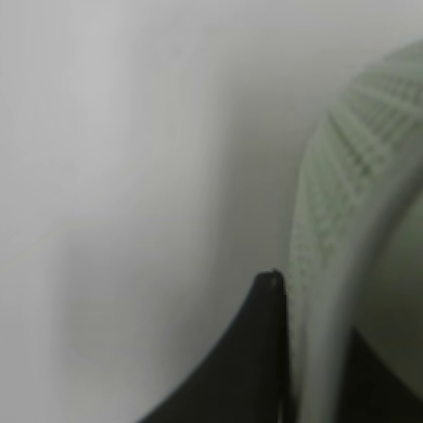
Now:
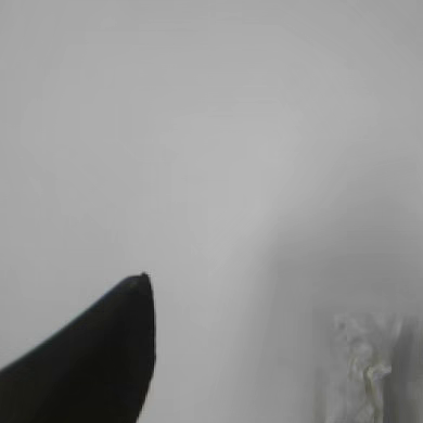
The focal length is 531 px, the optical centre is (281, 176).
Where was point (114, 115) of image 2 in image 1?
out of view
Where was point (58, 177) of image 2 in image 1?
out of view
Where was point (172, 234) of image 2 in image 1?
out of view
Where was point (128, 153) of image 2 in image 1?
out of view
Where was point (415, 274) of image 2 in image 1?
out of view
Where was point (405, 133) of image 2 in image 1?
out of view
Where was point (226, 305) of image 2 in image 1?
out of view
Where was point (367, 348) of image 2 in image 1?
out of view
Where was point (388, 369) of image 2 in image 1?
out of view
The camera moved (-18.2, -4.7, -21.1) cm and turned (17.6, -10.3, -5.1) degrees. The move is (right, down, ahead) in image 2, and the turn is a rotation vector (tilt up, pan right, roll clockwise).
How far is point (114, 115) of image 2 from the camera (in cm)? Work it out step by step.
Same point in image 1: out of view, so can't triangulate
Depth: about 40.2 cm
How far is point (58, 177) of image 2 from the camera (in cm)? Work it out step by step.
Same point in image 1: out of view, so can't triangulate
Depth: about 39.9 cm
